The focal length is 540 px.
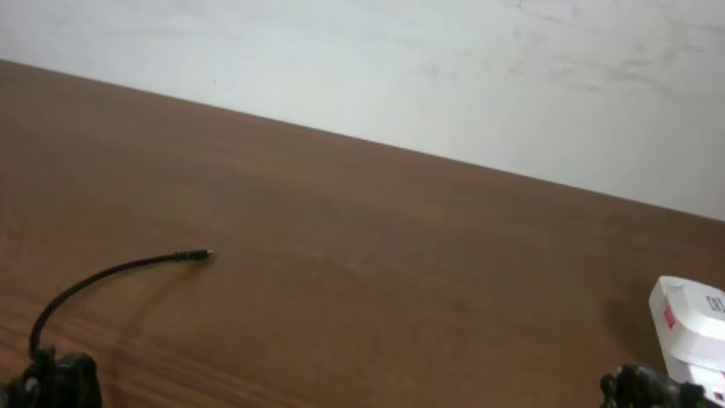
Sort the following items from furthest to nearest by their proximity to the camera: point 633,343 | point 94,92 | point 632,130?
point 94,92 > point 632,130 > point 633,343

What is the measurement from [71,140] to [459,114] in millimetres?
420

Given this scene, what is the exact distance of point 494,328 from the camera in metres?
0.39

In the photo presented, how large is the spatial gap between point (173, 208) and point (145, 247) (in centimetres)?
6.0

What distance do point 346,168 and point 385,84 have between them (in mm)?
115

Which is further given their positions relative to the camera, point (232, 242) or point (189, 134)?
point (189, 134)

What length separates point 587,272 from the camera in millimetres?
463

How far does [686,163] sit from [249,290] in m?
0.48

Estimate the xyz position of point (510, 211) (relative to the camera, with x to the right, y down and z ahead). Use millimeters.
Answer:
(150, 7, 541)

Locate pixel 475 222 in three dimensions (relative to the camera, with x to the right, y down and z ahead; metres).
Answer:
(0.108, 0.018, 0.512)

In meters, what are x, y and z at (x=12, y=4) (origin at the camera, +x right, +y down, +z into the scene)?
(-0.466, -0.266, 0.694)

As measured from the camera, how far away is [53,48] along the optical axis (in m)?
0.71

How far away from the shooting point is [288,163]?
0.57 m

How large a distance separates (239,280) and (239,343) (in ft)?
0.21

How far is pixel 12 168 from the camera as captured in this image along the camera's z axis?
1.603ft

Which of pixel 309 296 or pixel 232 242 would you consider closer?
pixel 309 296

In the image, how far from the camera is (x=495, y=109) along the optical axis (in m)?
0.59

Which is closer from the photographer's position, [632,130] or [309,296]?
[309,296]

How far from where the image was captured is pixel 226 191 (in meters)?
0.50

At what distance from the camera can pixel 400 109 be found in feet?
2.04

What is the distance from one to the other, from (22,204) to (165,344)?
8.39 inches

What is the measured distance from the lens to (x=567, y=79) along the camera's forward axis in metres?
0.56

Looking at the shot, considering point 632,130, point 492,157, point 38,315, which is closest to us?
point 38,315
